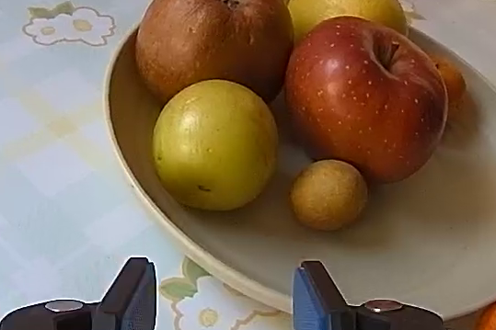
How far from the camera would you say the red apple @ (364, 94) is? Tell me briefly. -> Around 24.8 centimetres.
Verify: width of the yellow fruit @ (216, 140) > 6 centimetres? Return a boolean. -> false
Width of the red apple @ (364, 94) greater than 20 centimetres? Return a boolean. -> false
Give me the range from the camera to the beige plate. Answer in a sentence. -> The camera is 27.2 centimetres from the beige plate.
